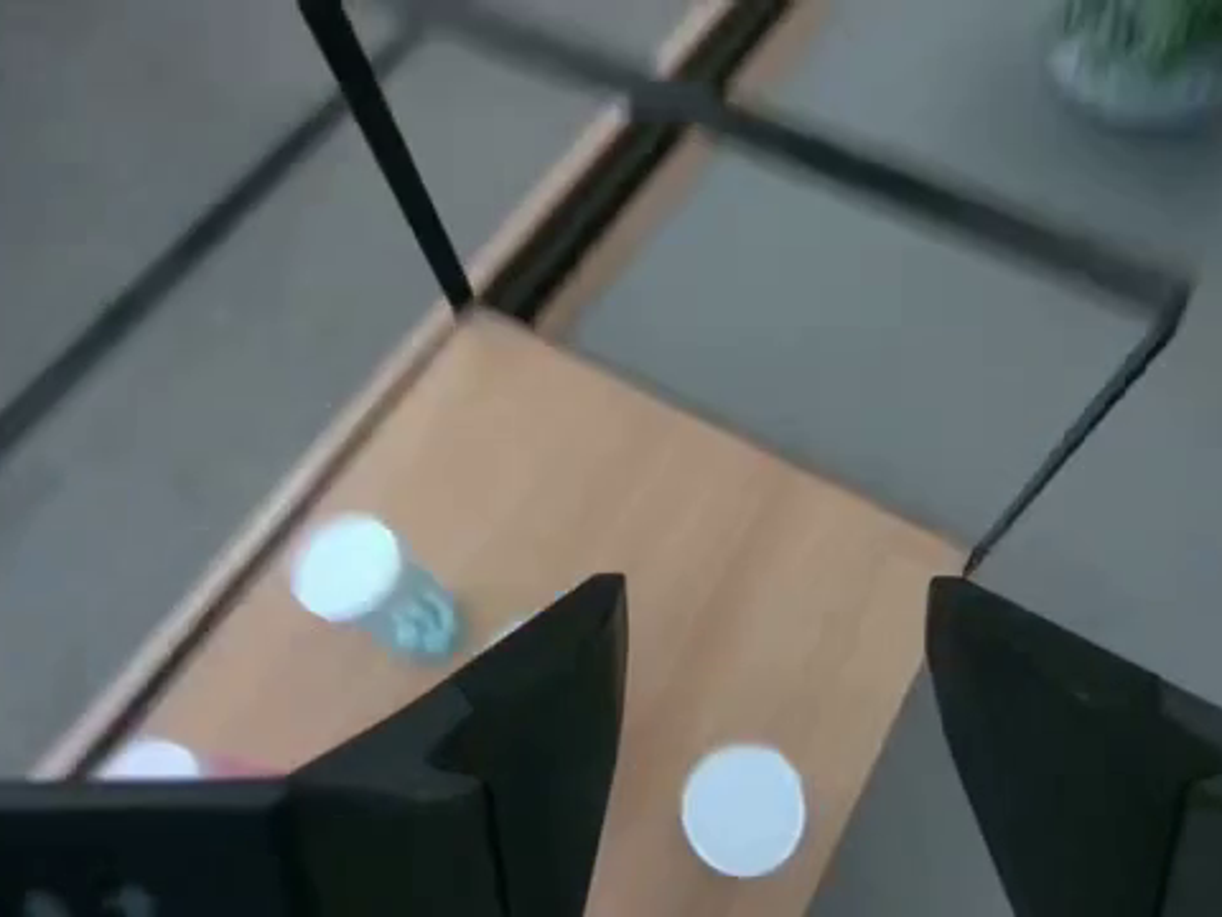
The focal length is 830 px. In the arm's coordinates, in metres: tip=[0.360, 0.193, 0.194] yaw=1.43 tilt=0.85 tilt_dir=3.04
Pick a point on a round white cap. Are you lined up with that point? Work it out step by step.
Round white cap: at (744, 793)
Going straight down, the gripper lands at: (766, 764)
Error right in the image ≈ -0.006 m
Error up in the image ≈ -0.007 m
Image right, in the arm's axes = (cos(yaw), sin(yaw)) = (cos(1.43), sin(1.43)) = (0.140, 0.990)
Image up, in the arm's axes = (-sin(yaw), cos(yaw)) = (-0.990, 0.140)
Move = error right × image right + error up × image up = -0.006 × (0.140, 0.990) + (-0.007) × (-0.990, 0.140) = (0.006, -0.007) m
Goal = tip + move = (0.360, 0.193) + (0.006, -0.007) = (0.366, 0.186) m
Length of the move = √(0.006² + (-0.007)²) = 0.009 m
Lined up (within 0.02 m)? 0.009 < 0.02, so yes
